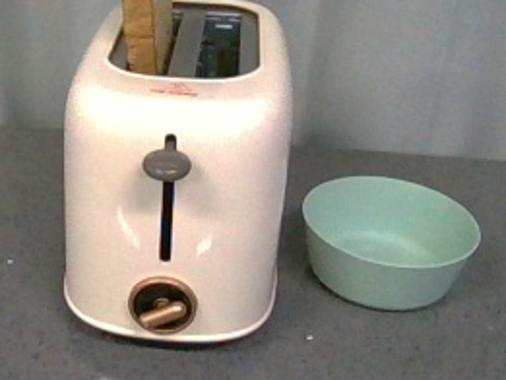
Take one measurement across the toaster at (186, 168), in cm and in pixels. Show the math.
Real span ≈ 12.0 cm
Opposite edges: (64, 160), (285, 176)
Span in pixels = sqrt((285 - 64)^2 + (176 - 160)^2) = 222 px
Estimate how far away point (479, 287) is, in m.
0.544
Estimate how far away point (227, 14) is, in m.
0.546
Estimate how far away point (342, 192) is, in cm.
58.3
